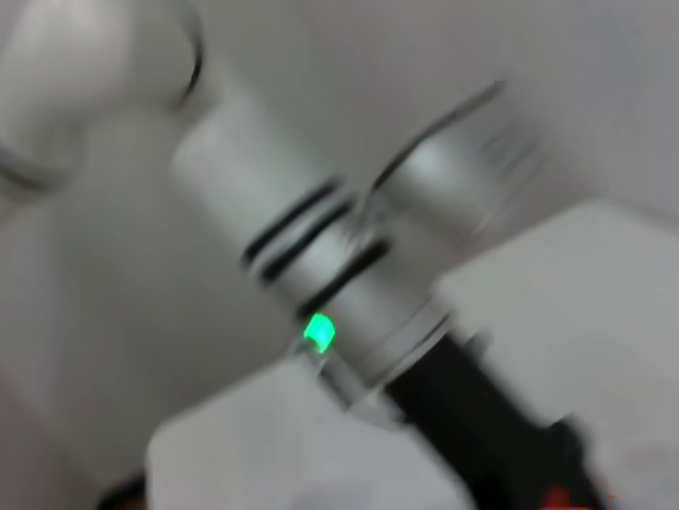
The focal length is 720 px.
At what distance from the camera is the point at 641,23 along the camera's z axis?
0.617 meters

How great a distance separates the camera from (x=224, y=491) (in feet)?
2.171

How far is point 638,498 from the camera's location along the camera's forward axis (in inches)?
18.68

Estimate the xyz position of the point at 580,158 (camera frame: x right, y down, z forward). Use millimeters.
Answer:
(274, -110, 817)

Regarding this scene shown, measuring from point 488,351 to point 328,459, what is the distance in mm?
181

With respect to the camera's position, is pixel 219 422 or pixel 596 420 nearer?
pixel 596 420

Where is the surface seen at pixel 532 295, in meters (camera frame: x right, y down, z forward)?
(0.198, 0.042, 0.735)

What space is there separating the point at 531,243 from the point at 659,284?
0.601 ft

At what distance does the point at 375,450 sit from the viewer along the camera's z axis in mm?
626

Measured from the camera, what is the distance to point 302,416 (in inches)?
28.15

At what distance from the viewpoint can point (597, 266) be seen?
0.735m

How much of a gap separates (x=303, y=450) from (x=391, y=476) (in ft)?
0.356

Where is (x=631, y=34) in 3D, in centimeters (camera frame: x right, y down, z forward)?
(25.7, -19.4, 63.5)

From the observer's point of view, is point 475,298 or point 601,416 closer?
point 601,416

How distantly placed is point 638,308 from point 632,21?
9.96 inches

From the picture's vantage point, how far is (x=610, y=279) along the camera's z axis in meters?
0.704

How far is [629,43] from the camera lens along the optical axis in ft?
2.108

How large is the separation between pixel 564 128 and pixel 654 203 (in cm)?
13.1

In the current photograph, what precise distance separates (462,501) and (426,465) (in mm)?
55

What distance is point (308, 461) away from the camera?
0.649 meters
